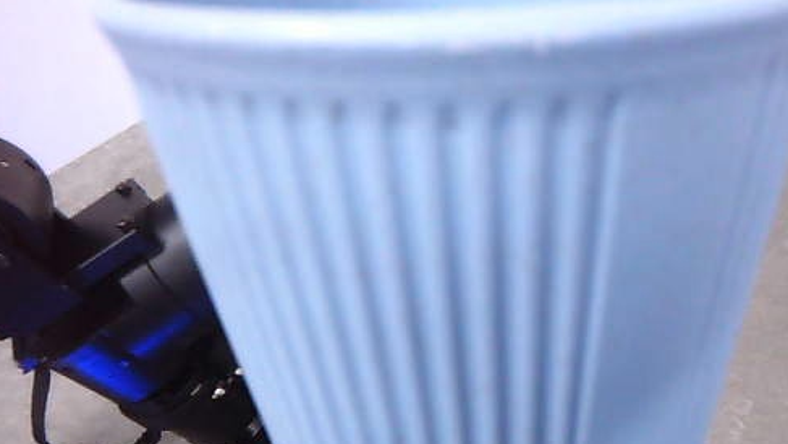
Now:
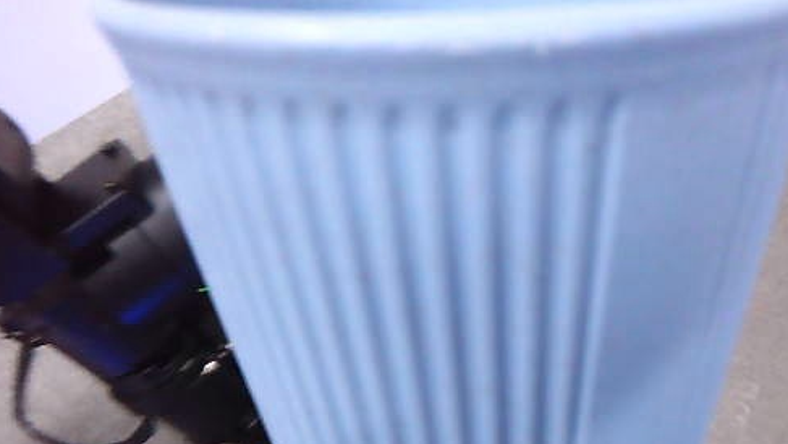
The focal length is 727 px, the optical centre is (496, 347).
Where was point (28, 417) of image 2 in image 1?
[45, 434]
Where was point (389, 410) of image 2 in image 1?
moved
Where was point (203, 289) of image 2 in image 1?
[215, 305]
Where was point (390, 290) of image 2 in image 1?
moved
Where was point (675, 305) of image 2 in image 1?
moved
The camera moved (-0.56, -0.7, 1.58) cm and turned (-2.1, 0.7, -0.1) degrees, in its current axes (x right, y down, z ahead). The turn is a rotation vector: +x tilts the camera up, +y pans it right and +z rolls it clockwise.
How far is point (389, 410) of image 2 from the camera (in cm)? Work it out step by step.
Same point in image 1: it moved, so can't triangulate
Estimated depth: about 7.1 cm
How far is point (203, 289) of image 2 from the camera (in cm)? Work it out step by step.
Same point in image 1: (215, 305)
Lens distortion: small
With the camera's turn undone = (215, 305) rotated by (2.1, -0.7, 0.1) degrees = (204, 277)
Shift in y = 277 - 289 = -12 px
Pixels from centre = 277 - 347 = -70 px
Depth = (focal length * move down - pixels from centre * move ahead) / shift = (727 * (-0.7) - (-70) * 1.58) / (-12) = (-508.9 - (-110.6)) / (-12) = -398.3 / (-12) = 33.2 cm
